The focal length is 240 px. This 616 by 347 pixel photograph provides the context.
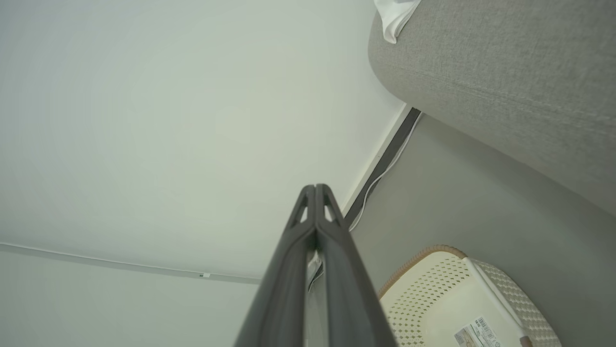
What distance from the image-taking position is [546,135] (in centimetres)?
14.8

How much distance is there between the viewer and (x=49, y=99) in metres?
0.477

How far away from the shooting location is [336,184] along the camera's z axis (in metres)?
0.757

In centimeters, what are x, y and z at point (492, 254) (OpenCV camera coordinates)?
(31.4, 13.9, 39.7)

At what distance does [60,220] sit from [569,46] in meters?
1.018

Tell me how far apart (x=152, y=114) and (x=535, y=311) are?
2.533ft

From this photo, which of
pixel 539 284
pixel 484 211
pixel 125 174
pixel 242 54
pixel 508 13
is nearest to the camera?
pixel 508 13

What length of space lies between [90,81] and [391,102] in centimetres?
69.3

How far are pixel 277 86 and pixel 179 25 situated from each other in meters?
0.224

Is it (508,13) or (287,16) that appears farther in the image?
(287,16)

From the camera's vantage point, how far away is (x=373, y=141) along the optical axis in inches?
27.09

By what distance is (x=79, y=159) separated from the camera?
56.1cm

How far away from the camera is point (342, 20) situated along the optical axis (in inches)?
19.70

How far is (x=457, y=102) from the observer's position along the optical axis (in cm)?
21.8

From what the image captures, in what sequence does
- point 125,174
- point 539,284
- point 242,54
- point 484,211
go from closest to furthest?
point 539,284, point 484,211, point 242,54, point 125,174

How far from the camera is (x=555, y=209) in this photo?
332 millimetres

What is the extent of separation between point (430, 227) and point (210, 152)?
0.562 metres

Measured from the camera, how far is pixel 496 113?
0.180m

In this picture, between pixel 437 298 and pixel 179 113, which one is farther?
pixel 179 113

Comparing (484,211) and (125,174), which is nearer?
(484,211)

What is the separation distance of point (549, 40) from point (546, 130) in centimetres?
5.3

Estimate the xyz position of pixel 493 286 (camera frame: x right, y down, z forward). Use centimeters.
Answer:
(23.6, 14.6, 29.4)

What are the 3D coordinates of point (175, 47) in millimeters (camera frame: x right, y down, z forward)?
(-268, -253, 473)
